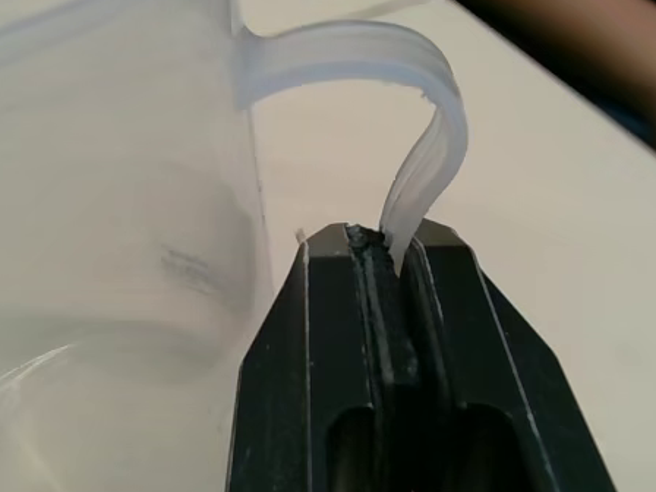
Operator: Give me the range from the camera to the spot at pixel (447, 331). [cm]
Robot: About 6.1 cm.
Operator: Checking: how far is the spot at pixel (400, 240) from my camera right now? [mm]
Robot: The depth is 74 mm.
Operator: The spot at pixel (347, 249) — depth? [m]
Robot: Looks like 0.071 m.
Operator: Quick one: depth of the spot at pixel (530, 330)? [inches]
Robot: Estimated at 2.5 in.
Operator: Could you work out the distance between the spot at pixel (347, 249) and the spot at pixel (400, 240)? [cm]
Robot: Estimated: 0.7 cm.
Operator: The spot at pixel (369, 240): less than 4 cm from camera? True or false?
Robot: False.
